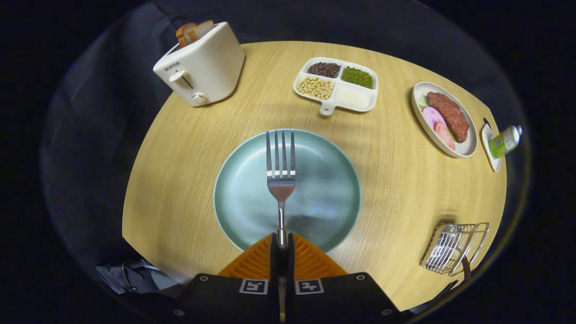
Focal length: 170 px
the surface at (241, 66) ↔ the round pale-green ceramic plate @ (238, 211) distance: 391 millimeters
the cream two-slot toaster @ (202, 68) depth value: 222 millimeters
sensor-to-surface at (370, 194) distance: 229 millimeters
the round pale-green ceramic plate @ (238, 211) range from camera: 229 millimeters
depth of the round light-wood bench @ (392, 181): 229 millimeters
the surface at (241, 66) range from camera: 357 millimeters
